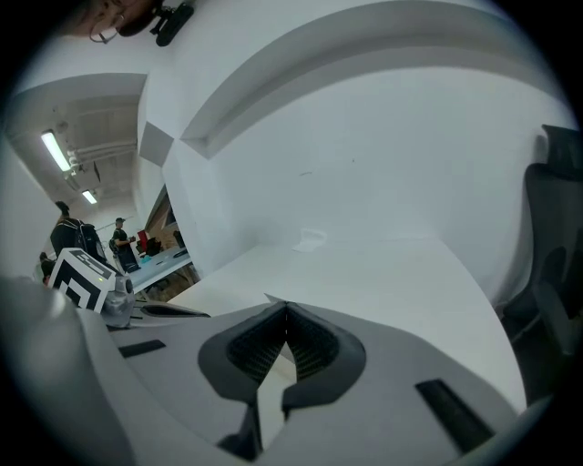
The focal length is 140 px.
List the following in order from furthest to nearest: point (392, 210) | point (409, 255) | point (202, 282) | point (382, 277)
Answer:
1. point (202, 282)
2. point (392, 210)
3. point (409, 255)
4. point (382, 277)

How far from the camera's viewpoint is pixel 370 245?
413mm

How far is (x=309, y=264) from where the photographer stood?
0.411m

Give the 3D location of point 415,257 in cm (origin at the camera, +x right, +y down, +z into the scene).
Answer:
(32.6, 6.1, 28.6)

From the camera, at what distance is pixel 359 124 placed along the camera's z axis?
30.8 centimetres

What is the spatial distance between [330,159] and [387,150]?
0.171 m

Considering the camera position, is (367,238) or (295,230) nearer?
(367,238)

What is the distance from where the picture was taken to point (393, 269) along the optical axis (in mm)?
279

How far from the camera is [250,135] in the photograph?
47.9 cm

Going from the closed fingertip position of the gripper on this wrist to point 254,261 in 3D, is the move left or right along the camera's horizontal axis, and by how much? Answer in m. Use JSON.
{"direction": "left", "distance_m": 0.136}

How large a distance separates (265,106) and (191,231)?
2.329 ft

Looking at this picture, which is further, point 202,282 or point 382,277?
point 202,282

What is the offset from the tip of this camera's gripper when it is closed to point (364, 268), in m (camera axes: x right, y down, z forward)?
(0.191, 0.035, 0.209)

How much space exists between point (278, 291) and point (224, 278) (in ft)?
0.745

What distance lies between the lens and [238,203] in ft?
2.159

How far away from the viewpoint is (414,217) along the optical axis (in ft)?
1.085

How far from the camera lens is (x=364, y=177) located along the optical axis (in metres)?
0.365

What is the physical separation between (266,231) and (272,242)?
0.060 meters

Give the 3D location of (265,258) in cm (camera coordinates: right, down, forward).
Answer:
(-10.0, 9.7, 52.2)

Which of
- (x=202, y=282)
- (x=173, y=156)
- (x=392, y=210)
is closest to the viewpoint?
(x=392, y=210)

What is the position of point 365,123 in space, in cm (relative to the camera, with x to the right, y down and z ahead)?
(21.0, -31.3, 29.9)

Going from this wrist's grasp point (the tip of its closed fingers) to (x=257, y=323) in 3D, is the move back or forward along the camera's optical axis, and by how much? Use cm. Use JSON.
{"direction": "back", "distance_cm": 3.6}

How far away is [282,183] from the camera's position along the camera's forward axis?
502 mm

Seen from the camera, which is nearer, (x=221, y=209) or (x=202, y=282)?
(x=202, y=282)

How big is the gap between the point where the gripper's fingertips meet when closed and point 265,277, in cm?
30.7

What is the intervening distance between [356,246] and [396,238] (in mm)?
135

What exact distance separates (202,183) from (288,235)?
1.774 ft
